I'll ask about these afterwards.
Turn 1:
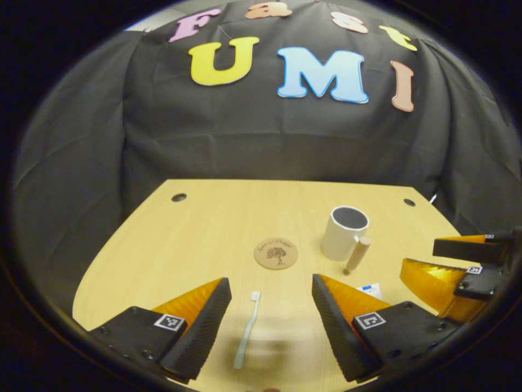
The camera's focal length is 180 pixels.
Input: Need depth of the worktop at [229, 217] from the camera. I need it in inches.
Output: Roughly 20.9 inches.
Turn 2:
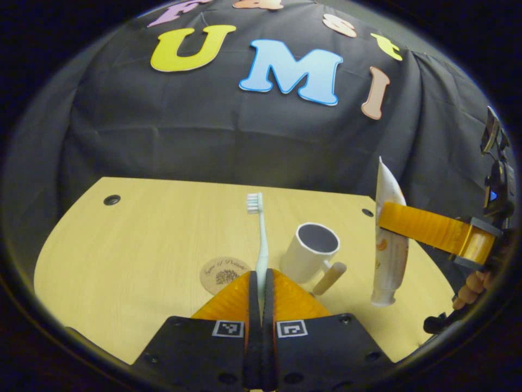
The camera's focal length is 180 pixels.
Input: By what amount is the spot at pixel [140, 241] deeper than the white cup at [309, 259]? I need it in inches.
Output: Estimated 1.9 inches.
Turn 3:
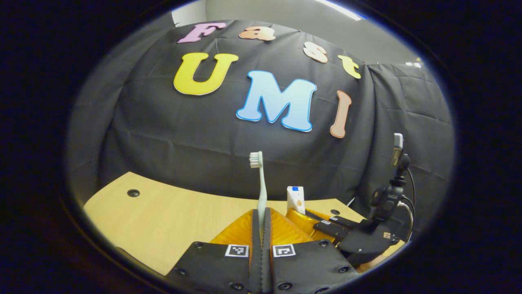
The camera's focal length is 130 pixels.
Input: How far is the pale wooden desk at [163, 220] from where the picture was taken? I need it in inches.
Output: Approximately 10.4 inches.
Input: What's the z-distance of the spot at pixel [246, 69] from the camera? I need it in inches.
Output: It's 24.2 inches away.
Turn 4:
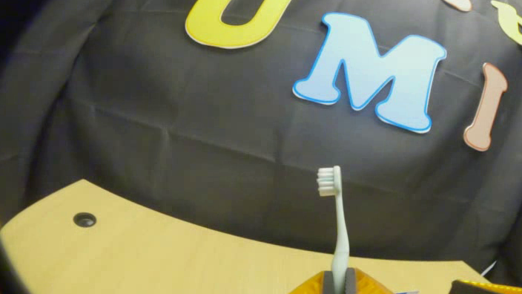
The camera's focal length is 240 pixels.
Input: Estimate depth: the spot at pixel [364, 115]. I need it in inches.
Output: 23.9 inches from the camera.
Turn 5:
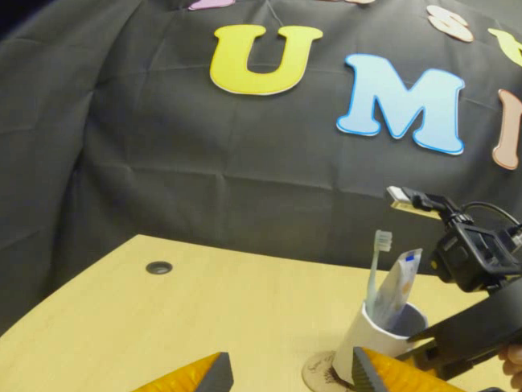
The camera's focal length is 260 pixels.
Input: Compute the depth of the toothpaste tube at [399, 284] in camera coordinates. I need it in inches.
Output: 8.2 inches, roughly.
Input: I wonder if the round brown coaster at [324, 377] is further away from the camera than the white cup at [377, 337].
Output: Yes
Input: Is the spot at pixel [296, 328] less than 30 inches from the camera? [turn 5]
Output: Yes
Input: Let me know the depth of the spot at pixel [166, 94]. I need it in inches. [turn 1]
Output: I'd estimate 25.8 inches.
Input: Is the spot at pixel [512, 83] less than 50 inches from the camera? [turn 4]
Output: Yes
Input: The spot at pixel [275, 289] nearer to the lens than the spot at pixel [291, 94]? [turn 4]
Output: Yes
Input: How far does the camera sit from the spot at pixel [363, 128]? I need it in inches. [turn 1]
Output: Maybe 25.4 inches.
